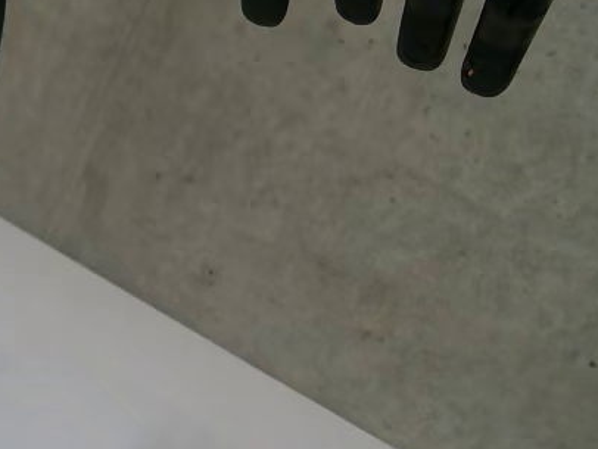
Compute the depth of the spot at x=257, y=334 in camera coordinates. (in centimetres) approximately 72.0 centimetres
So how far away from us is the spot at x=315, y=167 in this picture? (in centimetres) approximately 68.0 centimetres
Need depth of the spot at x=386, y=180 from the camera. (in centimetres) approximately 67.4 centimetres
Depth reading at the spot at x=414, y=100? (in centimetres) approximately 65.8 centimetres
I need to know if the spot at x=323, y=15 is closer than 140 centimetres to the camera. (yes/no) yes
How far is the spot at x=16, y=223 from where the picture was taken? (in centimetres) approximately 72.9 centimetres
